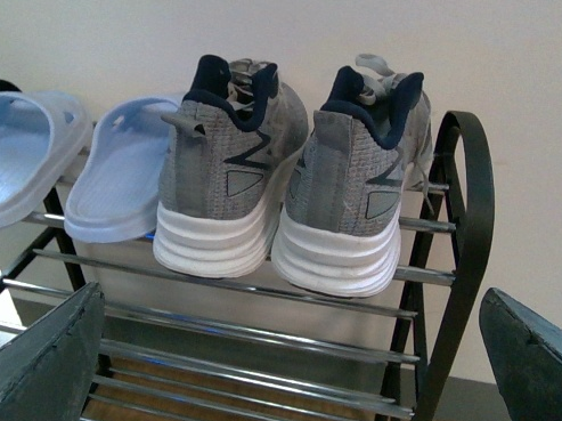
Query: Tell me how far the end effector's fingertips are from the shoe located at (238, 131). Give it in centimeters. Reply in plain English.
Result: The Euclidean distance from the gripper fingertips to the shoe located at (238, 131) is 19.3 cm.
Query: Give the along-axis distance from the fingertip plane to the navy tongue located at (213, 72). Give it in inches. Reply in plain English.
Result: Along where the gripper points, the separation between its tips and the navy tongue located at (213, 72) is 9.0 in.
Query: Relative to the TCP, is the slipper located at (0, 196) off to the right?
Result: no
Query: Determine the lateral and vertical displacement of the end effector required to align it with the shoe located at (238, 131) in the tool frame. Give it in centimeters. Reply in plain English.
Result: In the tool frame, pointing the fingers straight at the shoe located at (238, 131) calls for a shift of 1.9 cm left and 3.6 cm down.
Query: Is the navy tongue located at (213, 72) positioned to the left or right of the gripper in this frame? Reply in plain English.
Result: With respect to the fingers, the navy tongue located at (213, 72) is located on the left.
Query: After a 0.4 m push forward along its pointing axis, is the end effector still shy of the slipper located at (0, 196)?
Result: no
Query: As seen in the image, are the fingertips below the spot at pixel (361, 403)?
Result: No.
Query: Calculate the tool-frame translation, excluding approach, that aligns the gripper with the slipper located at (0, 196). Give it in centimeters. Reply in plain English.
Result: The sideways and vertical offset from the gripper's axis to the slipper located at (0, 196) is 22.8 cm left and 12.4 cm down.
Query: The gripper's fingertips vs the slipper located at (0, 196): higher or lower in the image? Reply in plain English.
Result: The gripper's fingertips are lower in the image.
